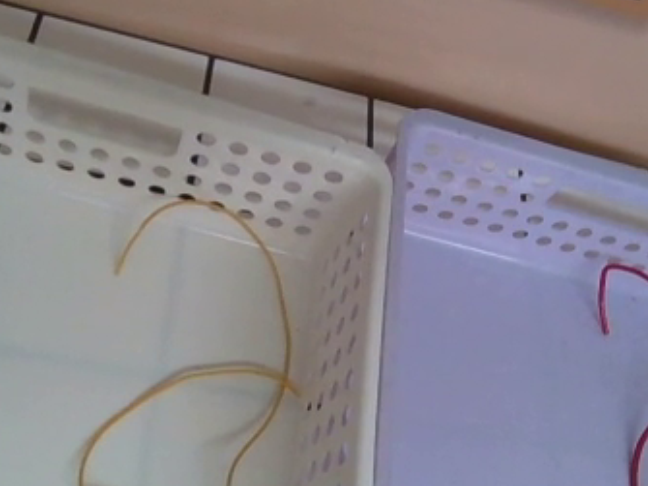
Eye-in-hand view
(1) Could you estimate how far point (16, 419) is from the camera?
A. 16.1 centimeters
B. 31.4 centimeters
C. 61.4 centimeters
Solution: B
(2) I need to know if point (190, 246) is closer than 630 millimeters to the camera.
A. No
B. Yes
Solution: B
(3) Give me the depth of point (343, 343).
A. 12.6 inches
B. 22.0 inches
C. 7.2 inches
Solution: A
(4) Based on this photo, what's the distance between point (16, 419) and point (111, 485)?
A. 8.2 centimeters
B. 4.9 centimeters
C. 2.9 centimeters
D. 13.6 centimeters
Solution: B
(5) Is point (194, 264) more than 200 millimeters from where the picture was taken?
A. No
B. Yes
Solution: B
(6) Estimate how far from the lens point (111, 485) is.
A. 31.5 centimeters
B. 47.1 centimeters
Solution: A
